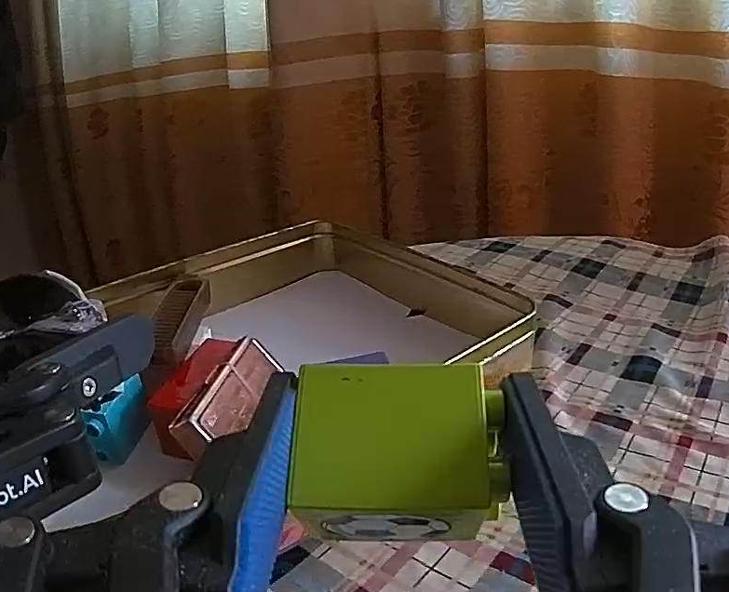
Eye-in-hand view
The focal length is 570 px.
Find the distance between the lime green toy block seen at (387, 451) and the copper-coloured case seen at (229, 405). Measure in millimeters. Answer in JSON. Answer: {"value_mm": 153}
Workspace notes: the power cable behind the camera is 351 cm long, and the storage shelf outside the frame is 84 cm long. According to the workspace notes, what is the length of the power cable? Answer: 351 cm
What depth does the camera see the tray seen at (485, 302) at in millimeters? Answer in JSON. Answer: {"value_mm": 320}
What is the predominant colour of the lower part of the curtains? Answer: The lower part of the curtains is predominantly orange-brown.
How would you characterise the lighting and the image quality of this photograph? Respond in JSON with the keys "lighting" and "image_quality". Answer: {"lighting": "dim indoor light, with daylight showing through the upper part of the curtains", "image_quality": "somewhat soft and grainy, but the main objects are recognisable"}
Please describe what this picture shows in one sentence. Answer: A robotic gripper holds a toy block in front of a shallow metal tray containing assorted items, with a plaid cloth and patterned curtains in the background.
